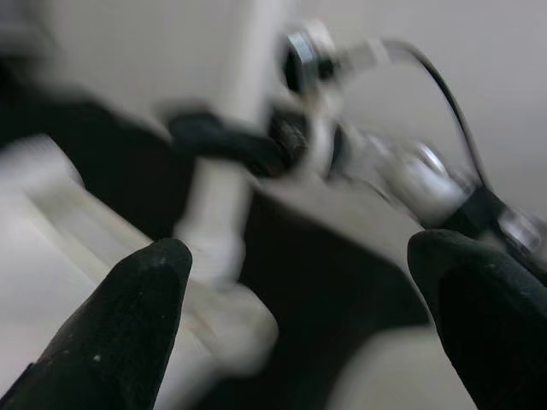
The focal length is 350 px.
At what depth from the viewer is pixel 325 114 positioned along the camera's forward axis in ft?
0.903

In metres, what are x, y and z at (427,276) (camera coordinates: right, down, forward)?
(0.037, 0.018, 0.088)

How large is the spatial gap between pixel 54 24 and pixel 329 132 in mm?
839

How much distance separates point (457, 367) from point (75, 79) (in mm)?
960

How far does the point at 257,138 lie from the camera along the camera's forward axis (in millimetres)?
257

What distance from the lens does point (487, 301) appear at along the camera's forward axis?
0.227ft

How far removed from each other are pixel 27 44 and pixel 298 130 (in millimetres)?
907

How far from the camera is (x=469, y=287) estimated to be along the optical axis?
7.4cm

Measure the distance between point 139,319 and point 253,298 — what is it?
0.286 meters

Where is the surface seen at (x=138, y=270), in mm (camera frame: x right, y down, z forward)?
(-30, 13, 74)

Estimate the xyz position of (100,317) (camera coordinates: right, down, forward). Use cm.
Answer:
(-3.2, 2.0, 6.2)

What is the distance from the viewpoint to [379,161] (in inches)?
12.28

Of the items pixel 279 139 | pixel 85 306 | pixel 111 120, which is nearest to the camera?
pixel 85 306

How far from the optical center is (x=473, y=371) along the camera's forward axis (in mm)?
71

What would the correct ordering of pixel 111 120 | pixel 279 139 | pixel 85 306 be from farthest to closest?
pixel 111 120, pixel 279 139, pixel 85 306

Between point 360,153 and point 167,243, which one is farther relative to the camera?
point 360,153

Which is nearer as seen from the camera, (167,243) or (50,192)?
(167,243)

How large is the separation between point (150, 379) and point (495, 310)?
0.225ft

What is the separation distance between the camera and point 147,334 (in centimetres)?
7.0

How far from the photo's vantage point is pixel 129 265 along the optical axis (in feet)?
0.246

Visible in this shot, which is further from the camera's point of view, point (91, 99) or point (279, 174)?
point (91, 99)

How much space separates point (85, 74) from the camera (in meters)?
0.795

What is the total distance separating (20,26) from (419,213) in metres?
0.996
